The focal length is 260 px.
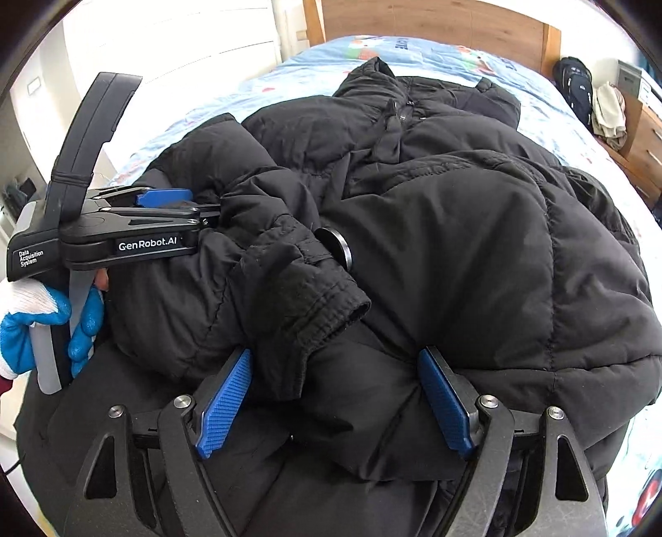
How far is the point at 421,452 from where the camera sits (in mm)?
77

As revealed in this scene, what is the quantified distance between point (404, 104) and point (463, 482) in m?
0.351

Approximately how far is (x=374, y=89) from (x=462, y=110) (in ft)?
0.407

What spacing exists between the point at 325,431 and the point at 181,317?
8.8 cm

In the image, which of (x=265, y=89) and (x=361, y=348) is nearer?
(x=361, y=348)

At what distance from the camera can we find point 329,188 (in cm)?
18.2

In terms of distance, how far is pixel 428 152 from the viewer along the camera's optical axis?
0.644ft

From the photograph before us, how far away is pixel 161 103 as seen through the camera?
2.305ft

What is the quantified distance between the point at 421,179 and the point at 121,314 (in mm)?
185

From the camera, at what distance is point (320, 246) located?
0.108m

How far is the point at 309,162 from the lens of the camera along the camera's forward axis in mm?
219

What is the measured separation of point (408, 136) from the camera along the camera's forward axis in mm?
207

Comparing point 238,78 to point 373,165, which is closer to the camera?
point 373,165

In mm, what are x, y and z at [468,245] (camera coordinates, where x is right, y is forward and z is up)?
(56, 98, 15)

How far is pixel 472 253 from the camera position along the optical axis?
0.318ft

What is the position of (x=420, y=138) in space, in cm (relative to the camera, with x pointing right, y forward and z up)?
(7.8, 20.2, 13.3)

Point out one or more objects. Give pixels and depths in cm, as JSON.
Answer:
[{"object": "sleeve cuff", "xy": [318, 288], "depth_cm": 9.5}]

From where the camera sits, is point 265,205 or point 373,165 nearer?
point 265,205
